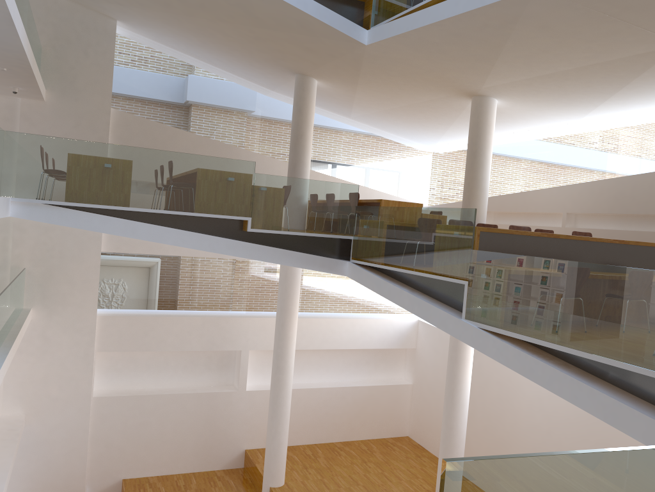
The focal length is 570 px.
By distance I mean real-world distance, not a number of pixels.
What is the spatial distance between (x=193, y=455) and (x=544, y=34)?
34.4ft

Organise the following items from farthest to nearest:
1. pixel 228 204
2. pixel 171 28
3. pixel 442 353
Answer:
1. pixel 442 353
2. pixel 171 28
3. pixel 228 204

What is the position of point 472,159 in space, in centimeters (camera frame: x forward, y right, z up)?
(965, 247, 147)

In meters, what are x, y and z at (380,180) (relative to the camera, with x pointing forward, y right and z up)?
(13.87, 1.29, 1.59)

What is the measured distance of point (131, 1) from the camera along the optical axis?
9679mm

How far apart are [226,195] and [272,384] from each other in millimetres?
4794

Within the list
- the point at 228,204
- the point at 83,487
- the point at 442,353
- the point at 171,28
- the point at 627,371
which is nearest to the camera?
the point at 627,371

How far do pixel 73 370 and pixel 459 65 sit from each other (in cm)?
901

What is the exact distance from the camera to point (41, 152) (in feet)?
22.2

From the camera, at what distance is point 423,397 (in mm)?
13895

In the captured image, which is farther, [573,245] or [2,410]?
[2,410]

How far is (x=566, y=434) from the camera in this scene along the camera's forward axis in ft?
32.2

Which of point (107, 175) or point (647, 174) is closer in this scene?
point (107, 175)

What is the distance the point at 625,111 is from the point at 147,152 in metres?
7.28

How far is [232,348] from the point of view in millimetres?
12447

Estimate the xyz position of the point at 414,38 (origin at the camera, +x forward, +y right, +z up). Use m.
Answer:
(7.61, 1.17, 2.78)

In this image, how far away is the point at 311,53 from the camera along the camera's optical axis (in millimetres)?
9438

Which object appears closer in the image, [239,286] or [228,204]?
[228,204]

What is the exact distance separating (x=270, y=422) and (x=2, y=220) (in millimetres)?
6327

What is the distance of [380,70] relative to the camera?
9.38 metres

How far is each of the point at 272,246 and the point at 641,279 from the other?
197 inches

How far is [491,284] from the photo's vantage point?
5901 mm

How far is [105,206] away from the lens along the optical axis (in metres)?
7.08
